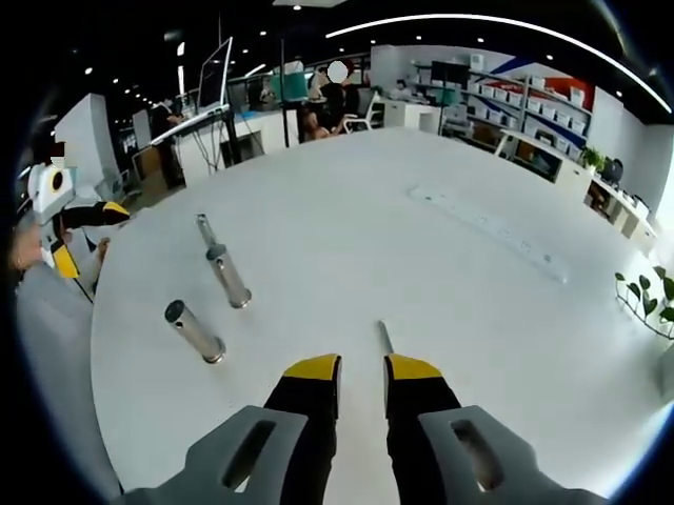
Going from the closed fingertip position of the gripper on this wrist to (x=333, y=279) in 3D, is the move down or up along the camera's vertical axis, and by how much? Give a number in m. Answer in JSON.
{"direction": "up", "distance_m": 0.040}

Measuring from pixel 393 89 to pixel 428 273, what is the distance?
17.687 feet

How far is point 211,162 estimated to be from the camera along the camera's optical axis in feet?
4.990

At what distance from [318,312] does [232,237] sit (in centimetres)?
18.0

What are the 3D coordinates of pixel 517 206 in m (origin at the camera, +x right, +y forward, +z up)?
(0.343, 0.360, 0.105)

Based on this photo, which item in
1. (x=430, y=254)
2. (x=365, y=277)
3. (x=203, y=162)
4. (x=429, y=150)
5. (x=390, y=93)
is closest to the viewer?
(x=365, y=277)

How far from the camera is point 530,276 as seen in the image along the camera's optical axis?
0.222 m

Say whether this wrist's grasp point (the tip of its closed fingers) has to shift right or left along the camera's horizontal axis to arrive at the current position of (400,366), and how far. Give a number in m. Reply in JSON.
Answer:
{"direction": "right", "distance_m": 0.018}

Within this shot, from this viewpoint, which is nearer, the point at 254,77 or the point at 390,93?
the point at 254,77

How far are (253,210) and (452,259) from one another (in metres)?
0.302

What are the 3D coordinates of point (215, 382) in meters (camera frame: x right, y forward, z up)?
(-0.112, 0.139, -0.103)

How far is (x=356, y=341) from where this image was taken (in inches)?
6.90

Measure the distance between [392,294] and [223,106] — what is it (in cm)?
68.4

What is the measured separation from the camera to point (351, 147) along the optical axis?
591mm

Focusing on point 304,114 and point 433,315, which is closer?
point 433,315

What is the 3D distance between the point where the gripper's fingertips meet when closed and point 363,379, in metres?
0.040

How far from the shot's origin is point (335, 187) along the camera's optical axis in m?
0.384

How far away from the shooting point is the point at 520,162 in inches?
122.70

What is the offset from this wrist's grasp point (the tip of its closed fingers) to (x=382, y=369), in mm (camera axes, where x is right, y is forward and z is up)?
(20, 30, -25)

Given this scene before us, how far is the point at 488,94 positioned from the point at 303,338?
548.9cm

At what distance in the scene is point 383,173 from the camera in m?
0.438

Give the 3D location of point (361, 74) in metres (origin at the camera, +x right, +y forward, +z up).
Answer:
(0.244, 3.849, 4.201)

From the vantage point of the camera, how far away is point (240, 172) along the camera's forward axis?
1.588ft

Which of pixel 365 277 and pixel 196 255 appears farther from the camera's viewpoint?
pixel 196 255

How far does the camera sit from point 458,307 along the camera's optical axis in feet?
0.644

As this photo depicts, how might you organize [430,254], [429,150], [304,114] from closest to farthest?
1. [430,254]
2. [429,150]
3. [304,114]

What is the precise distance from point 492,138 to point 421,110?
6.687 feet
